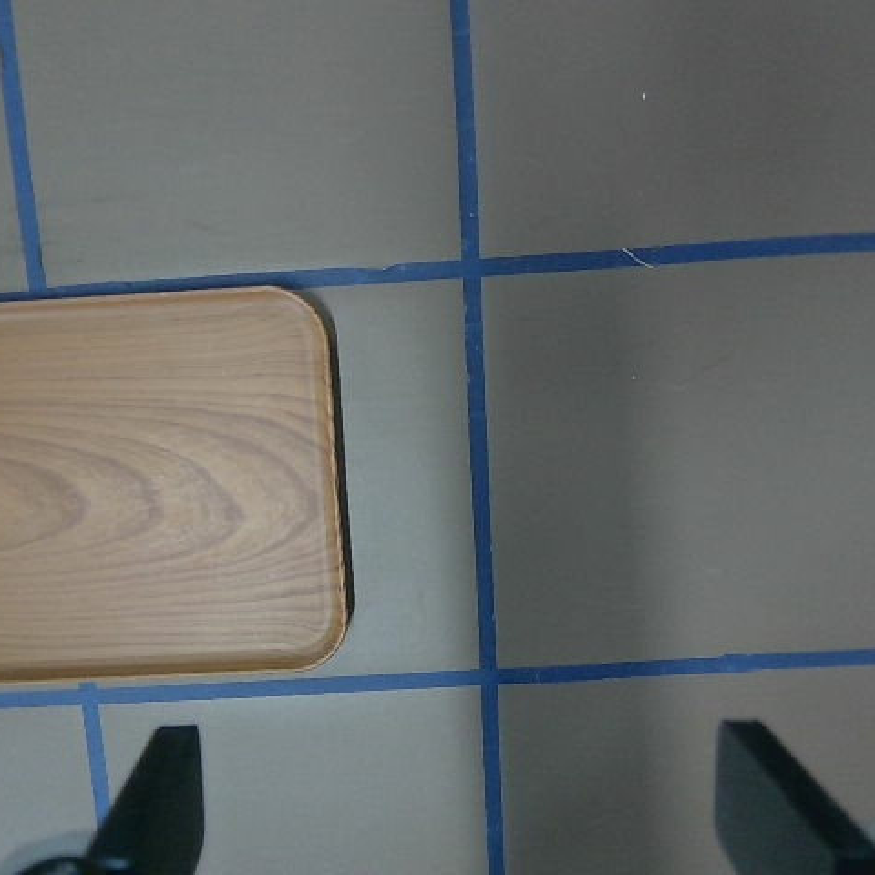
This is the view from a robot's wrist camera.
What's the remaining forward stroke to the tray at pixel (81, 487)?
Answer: 13.1 inches
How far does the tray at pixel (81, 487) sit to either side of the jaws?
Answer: left by 7.6 inches
